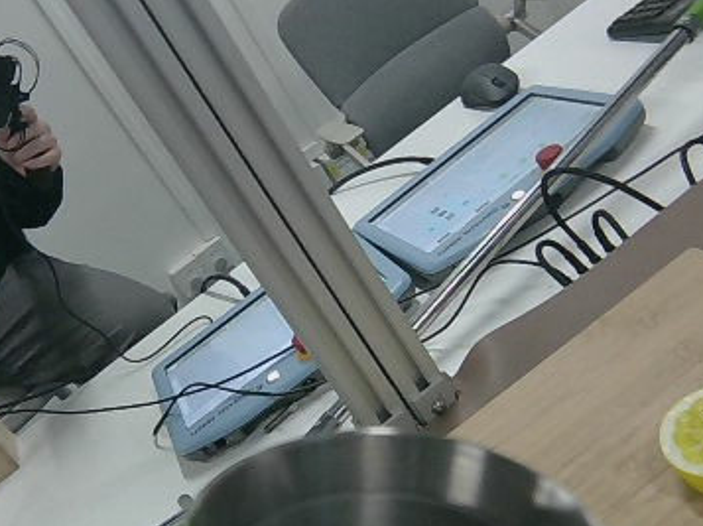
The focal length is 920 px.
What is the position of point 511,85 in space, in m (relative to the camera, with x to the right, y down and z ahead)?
(0.213, -0.238, 1.254)

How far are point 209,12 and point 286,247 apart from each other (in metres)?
0.139

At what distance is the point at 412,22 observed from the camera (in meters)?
2.095

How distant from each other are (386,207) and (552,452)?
24.31 inches

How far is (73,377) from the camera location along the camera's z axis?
1309 millimetres

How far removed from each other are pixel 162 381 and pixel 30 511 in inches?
8.41

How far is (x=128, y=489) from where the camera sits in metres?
0.953

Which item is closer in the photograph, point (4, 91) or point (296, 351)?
point (296, 351)

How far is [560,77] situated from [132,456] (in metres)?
0.735

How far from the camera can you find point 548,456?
0.520 m

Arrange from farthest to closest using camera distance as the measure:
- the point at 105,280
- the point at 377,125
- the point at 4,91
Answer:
the point at 377,125 > the point at 105,280 > the point at 4,91

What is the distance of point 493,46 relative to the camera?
2098mm

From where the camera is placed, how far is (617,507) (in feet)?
1.537

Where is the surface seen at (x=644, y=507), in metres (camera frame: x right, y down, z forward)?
(0.145, 0.121, 0.461)

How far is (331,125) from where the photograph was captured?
1973mm

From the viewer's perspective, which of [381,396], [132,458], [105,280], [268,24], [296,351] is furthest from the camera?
[268,24]

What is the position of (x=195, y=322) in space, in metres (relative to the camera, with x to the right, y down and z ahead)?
(-0.205, 0.078, 1.195)

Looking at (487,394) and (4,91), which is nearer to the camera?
(487,394)

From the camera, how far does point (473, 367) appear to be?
0.637 m

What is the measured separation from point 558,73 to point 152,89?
0.873 m

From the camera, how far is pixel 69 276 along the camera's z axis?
4.618 ft

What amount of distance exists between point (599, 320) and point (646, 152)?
433 mm

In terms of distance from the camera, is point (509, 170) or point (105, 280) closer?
point (509, 170)
